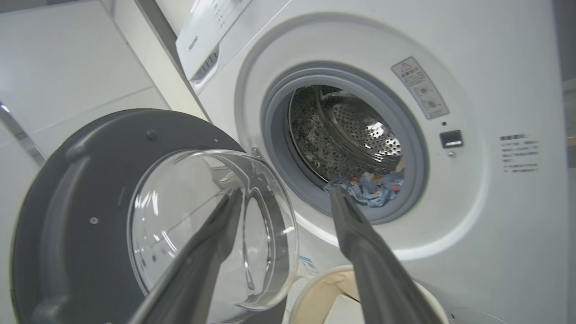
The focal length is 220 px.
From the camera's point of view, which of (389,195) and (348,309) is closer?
(389,195)

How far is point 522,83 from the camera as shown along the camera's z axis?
0.655 ft

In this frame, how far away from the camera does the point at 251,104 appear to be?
488mm

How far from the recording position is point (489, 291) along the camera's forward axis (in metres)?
0.338

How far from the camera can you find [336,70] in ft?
1.062

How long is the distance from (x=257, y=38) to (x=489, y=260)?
0.494m

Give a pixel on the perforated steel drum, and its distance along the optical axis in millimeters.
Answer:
(355, 130), 716 millimeters

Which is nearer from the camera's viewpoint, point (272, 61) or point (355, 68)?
point (355, 68)

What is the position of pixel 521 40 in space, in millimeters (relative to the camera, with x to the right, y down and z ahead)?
(211, -109, 186)

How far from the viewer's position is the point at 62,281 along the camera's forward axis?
0.604ft

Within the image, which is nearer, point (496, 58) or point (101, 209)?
point (496, 58)

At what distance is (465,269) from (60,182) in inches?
21.70

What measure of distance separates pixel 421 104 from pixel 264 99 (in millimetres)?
285

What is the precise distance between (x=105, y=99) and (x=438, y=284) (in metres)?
1.926

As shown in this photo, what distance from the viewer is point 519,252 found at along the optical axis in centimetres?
28.0

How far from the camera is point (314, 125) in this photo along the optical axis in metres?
0.642

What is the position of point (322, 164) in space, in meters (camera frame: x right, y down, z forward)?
(0.099, 0.008, 0.612)

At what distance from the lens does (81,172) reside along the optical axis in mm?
221
